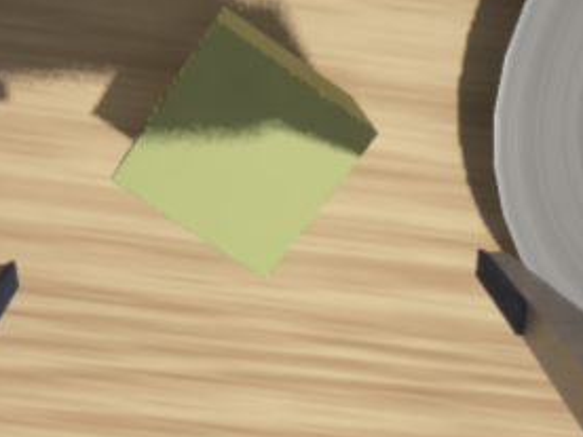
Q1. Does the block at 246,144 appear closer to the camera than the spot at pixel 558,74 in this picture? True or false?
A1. True

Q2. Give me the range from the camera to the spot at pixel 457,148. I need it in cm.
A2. 23.2 cm

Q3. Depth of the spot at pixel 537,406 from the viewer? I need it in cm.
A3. 26.6 cm

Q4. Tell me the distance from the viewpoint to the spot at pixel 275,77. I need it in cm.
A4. 17.4 cm

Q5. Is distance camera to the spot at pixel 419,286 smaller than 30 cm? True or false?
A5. True

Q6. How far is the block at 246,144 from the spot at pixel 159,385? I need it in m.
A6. 0.114 m

